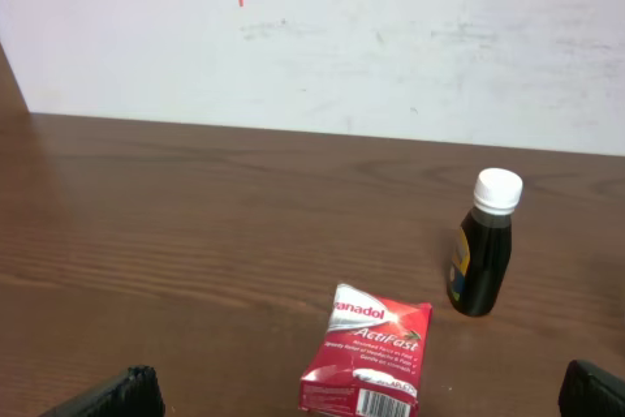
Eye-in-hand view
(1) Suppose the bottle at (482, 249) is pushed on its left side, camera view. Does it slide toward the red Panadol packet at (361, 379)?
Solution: no
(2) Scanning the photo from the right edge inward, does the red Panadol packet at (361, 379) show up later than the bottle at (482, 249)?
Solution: yes
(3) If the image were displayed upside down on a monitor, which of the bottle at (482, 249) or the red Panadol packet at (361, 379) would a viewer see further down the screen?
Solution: the bottle
